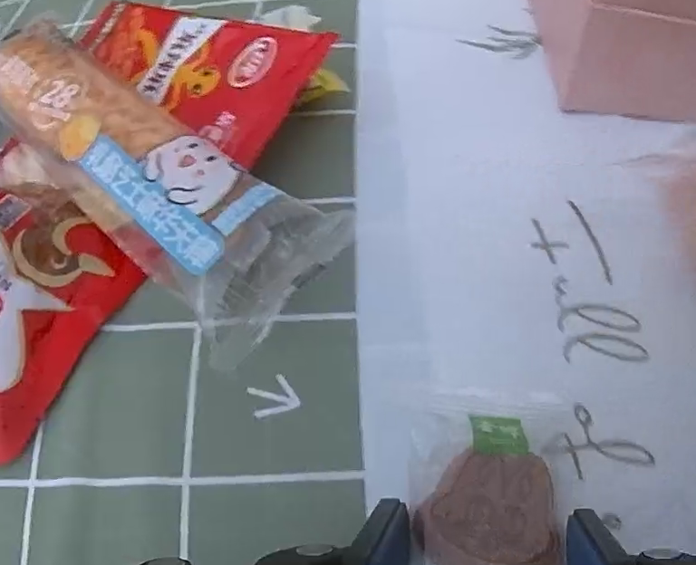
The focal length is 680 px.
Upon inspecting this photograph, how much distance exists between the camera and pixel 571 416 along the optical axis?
0.590 feet

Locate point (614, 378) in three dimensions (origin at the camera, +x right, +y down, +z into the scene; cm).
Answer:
(7.8, 2.7, 18.6)

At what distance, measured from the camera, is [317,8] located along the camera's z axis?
312 millimetres

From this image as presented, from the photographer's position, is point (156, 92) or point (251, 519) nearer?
point (251, 519)

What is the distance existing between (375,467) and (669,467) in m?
0.08

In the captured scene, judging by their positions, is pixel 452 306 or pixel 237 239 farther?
pixel 452 306

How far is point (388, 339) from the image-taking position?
0.20 metres

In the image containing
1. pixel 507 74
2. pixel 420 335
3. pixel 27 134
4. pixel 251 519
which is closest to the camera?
pixel 251 519

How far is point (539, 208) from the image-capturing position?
22.7cm

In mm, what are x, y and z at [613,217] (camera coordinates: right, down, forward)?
(91, -24, 224)

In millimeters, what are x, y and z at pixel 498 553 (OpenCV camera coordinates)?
(32, 60, 139)

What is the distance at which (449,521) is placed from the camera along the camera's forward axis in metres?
0.14

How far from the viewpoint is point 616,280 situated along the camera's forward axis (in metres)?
0.21

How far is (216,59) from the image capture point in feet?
0.79

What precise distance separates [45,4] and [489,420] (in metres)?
0.34

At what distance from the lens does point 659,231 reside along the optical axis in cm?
21.9

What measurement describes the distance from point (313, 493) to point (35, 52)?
19.6 centimetres

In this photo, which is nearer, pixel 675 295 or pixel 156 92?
pixel 675 295

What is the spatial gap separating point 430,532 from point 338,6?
0.25 m

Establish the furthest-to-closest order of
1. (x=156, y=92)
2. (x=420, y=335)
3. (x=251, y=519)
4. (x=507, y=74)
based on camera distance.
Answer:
(x=507, y=74) > (x=156, y=92) > (x=420, y=335) > (x=251, y=519)

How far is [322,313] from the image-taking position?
206 millimetres

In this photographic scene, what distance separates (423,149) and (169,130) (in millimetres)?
94

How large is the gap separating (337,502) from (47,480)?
0.09 m
